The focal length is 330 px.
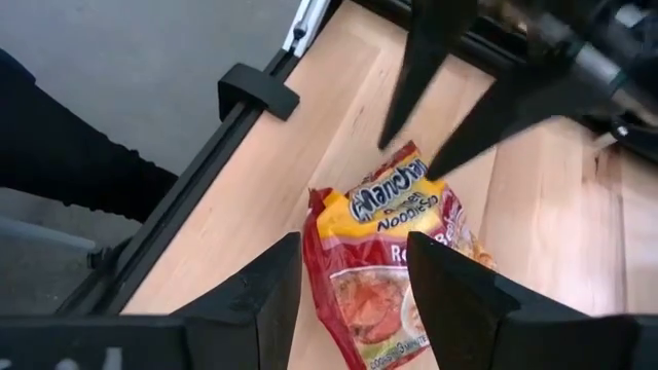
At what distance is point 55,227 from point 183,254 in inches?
37.09

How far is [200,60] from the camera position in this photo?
125.1 centimetres

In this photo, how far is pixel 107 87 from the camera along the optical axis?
1.111m

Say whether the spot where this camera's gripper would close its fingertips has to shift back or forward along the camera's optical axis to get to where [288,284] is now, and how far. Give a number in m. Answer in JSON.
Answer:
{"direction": "back", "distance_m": 0.028}

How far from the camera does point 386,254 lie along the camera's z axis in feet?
0.590

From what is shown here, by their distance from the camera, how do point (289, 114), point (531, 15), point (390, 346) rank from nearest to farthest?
point (531, 15), point (390, 346), point (289, 114)

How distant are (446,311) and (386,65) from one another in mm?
284

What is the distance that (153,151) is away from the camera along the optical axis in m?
1.059

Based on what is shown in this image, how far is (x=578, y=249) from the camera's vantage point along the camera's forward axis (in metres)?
0.282

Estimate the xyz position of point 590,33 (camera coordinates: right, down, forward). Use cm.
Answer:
(10.4, -6.1, 12.9)

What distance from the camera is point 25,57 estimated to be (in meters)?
1.091

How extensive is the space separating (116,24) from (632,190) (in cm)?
154.1

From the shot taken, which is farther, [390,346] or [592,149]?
[592,149]

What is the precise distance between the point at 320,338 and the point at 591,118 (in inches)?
14.04

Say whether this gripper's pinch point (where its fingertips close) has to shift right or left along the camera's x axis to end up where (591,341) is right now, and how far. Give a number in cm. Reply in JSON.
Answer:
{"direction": "right", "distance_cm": 2.3}

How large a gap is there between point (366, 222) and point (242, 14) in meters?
1.476

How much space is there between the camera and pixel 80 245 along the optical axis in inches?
33.45

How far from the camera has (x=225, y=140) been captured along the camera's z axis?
245mm

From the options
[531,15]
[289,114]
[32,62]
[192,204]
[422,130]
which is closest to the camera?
[531,15]

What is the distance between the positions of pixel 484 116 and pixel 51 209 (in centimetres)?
112.7

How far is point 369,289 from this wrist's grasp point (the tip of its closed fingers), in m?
0.078

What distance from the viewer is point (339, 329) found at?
0.174m

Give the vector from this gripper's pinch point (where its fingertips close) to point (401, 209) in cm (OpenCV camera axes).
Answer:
(3.2, -0.6, 8.0)

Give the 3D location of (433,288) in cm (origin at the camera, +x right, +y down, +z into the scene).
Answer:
(2.8, 2.6, 8.6)

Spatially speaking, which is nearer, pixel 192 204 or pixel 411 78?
pixel 411 78

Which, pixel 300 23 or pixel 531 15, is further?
pixel 300 23

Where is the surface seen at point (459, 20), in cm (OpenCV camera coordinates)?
(5.2, -6.6, 13.0)
